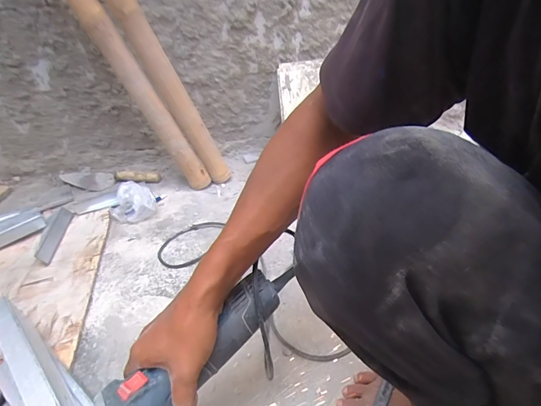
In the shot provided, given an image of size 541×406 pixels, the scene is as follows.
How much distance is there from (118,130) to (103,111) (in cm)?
6.7

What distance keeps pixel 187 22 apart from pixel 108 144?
0.45 m

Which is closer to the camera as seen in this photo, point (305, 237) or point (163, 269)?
point (305, 237)

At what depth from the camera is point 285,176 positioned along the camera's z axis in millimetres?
355

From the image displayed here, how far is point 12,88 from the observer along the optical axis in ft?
3.19

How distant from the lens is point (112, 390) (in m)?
0.34

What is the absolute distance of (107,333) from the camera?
61.8 cm

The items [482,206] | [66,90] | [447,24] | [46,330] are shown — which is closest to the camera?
[482,206]

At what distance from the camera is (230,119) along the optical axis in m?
1.06

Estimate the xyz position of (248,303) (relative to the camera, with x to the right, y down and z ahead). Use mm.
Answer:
(-24, 114, 388)

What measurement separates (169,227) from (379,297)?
2.425ft

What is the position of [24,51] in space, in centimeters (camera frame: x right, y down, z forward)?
(-66.6, -41.0, 92.5)

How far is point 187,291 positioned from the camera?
1.165ft

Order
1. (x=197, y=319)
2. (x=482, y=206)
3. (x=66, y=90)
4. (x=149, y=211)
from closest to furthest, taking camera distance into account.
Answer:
1. (x=482, y=206)
2. (x=197, y=319)
3. (x=149, y=211)
4. (x=66, y=90)

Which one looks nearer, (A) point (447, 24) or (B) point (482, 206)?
(B) point (482, 206)

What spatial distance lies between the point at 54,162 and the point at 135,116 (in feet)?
1.03

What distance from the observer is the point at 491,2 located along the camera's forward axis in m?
0.18

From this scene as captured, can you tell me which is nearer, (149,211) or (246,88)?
(149,211)

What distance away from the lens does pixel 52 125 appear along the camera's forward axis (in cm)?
103.5

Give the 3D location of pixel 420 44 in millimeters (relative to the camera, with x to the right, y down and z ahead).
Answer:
(102, -107, 231)

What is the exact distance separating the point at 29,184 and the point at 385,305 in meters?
1.20

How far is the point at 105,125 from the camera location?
3.407ft

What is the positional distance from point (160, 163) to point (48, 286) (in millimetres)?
514
